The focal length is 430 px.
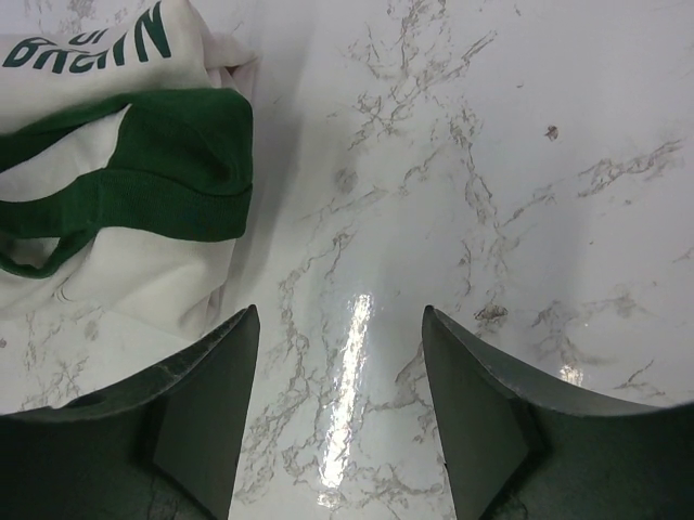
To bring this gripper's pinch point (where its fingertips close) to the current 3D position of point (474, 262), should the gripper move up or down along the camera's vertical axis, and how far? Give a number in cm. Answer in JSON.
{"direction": "up", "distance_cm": 2.0}

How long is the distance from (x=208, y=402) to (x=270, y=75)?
204 mm

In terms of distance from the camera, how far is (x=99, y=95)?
0.195 meters

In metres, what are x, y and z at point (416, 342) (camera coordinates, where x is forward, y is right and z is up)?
(0.193, 0.033, -0.037)

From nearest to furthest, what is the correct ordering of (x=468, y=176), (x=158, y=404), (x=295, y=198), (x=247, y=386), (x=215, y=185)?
1. (x=158, y=404)
2. (x=247, y=386)
3. (x=215, y=185)
4. (x=468, y=176)
5. (x=295, y=198)

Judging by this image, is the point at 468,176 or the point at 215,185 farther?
the point at 468,176

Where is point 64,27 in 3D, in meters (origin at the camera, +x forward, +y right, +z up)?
(0.325, -0.217, 0.181)

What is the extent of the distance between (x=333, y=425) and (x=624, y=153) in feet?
0.572

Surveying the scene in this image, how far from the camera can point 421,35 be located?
0.212 meters

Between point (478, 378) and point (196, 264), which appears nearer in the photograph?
point (478, 378)

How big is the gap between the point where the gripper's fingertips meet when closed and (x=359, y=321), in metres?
0.057

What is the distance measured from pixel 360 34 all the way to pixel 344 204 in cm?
9.3

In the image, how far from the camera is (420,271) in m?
0.197

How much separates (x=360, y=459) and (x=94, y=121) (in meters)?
0.199

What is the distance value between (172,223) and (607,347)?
0.603 feet

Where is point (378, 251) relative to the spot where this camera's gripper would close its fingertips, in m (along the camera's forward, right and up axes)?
(0.057, 0.018, 0.025)

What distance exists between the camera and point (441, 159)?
200 millimetres

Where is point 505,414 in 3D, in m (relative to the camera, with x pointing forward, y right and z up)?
(0.075, 0.029, -0.027)

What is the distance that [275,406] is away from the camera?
0.216m

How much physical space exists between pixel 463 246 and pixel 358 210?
55 millimetres

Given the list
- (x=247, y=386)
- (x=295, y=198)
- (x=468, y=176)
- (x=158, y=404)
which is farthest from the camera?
(x=295, y=198)

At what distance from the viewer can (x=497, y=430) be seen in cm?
8.0

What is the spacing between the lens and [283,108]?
0.779ft

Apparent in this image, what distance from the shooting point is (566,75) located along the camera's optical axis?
18.3 cm

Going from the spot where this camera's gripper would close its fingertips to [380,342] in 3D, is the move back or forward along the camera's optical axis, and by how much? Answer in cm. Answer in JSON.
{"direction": "forward", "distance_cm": 5.1}

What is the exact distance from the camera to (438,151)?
0.659ft
